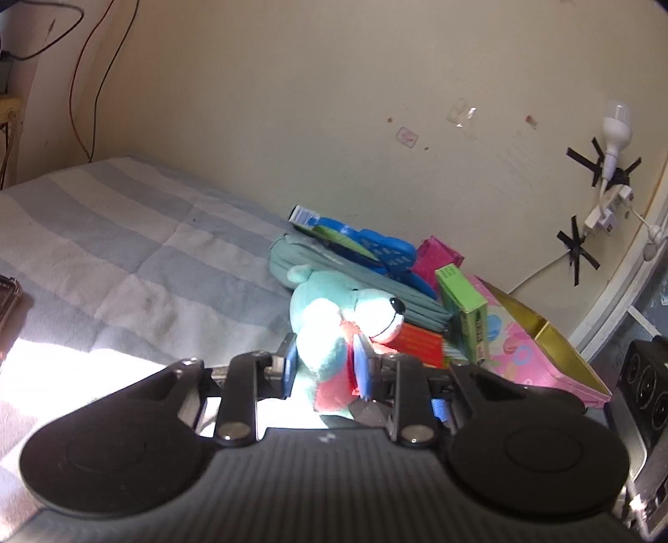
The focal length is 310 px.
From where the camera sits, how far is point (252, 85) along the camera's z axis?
41.1 centimetres

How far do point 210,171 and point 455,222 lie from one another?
43.5 centimetres

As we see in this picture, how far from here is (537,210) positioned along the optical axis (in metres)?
0.515

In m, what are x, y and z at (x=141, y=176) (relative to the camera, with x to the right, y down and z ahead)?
(-0.247, -0.124, 0.354)

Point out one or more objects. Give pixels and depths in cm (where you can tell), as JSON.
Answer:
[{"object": "teal plush bear", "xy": [334, 330]}, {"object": "green box", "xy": [464, 309], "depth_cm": 29.4}, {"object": "striped bedspread", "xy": [125, 251], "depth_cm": 22.2}, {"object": "open pink biscuit tin", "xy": [539, 355], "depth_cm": 32.4}]

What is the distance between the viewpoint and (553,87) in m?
0.398

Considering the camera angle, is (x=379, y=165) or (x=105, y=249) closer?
(x=105, y=249)

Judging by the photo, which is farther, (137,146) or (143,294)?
(137,146)

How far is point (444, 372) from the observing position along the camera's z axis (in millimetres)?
91

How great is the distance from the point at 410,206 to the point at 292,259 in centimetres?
29.7

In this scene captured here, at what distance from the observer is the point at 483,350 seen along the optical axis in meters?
0.336

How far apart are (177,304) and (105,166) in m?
0.269

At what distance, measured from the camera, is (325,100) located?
429mm

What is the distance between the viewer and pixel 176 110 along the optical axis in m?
0.418

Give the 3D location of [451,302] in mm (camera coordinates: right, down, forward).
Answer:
(139, 37, 323)

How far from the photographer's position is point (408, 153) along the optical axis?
469 mm

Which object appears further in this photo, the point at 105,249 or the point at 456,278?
the point at 456,278

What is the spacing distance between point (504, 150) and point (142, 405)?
0.597 meters
